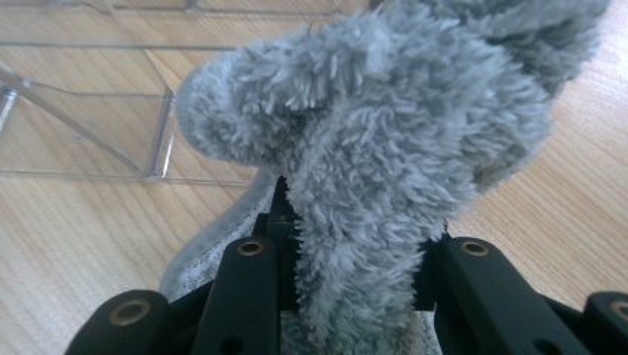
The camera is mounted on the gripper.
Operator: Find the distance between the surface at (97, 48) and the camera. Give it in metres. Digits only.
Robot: 0.166
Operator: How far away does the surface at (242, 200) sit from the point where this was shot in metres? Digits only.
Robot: 0.124
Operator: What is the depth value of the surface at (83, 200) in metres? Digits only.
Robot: 0.136
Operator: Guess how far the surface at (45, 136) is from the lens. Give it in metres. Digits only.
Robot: 0.148
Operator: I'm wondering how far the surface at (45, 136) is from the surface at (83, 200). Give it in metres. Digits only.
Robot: 0.040
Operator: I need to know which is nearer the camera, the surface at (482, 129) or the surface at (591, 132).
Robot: surface at (482, 129)
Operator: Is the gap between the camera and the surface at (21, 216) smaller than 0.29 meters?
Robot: yes
